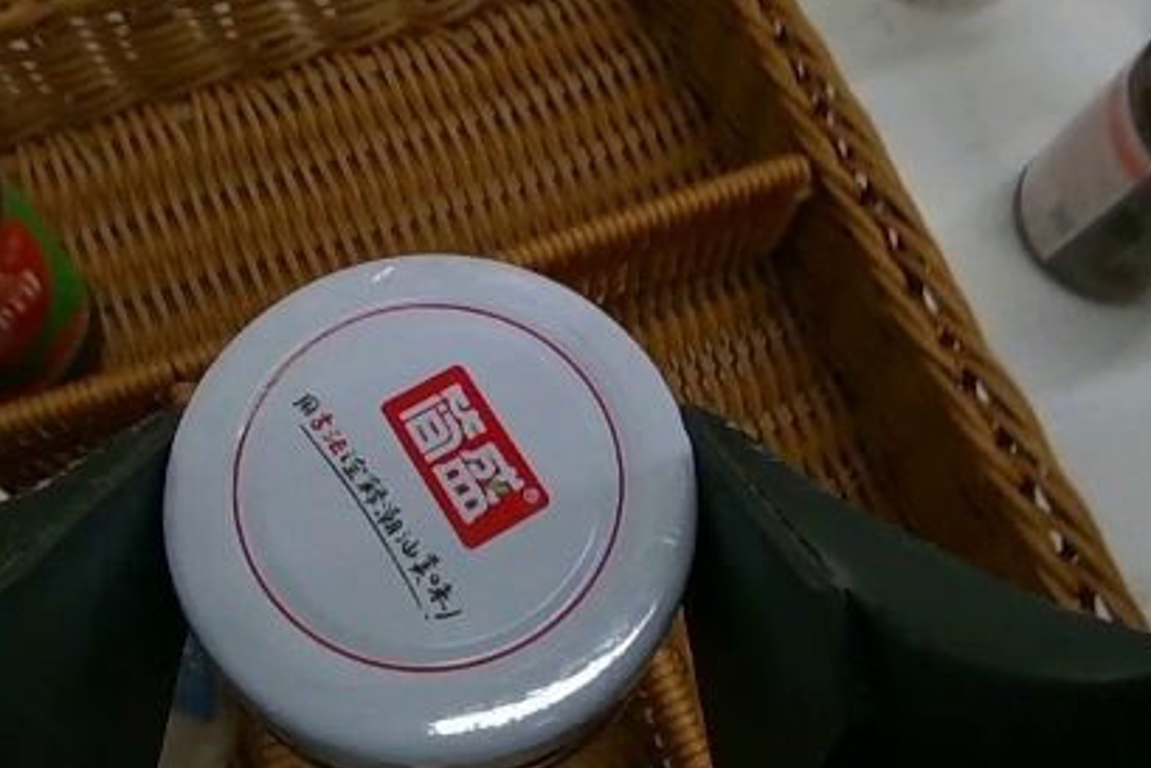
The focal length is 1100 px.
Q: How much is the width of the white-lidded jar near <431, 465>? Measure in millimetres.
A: I'd put it at 62 millimetres.
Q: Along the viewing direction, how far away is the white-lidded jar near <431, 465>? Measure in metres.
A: Looks like 0.127 metres.
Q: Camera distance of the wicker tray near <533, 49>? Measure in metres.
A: Around 0.355 metres.
